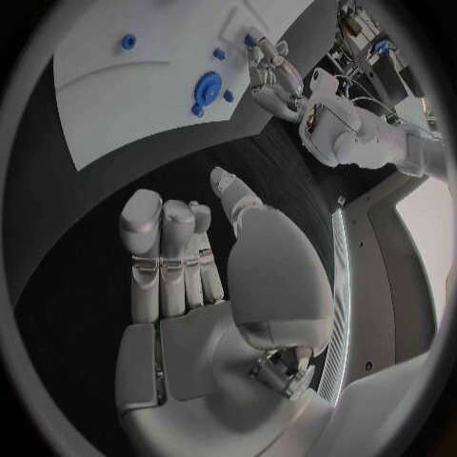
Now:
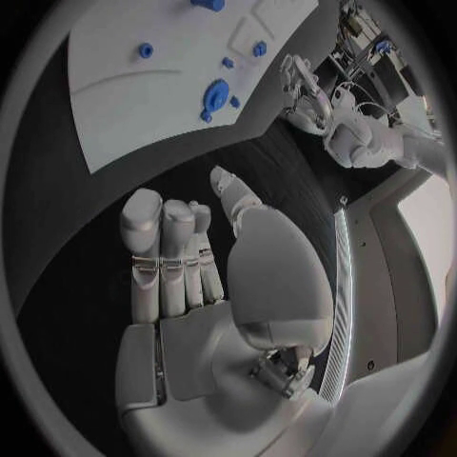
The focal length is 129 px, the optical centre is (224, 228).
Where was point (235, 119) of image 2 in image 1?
[230, 115]
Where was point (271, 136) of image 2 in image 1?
[269, 135]
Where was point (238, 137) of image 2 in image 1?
[234, 134]
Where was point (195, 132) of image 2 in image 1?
[187, 128]
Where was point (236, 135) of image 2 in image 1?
[232, 132]
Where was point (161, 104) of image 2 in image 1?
[149, 98]
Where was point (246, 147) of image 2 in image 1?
[243, 145]
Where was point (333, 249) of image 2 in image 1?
[331, 250]
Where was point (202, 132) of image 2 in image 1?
[194, 128]
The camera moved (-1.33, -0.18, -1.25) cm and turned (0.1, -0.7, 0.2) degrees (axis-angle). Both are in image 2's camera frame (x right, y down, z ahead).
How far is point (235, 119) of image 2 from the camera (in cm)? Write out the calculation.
Match in image 1: (230, 115)
Lens distortion: too large to triangulate
Depth ≈ 33.9 cm
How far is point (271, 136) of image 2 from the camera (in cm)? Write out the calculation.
Match in image 1: (269, 135)
Lens distortion: too large to triangulate
Depth ≈ 146.7 cm
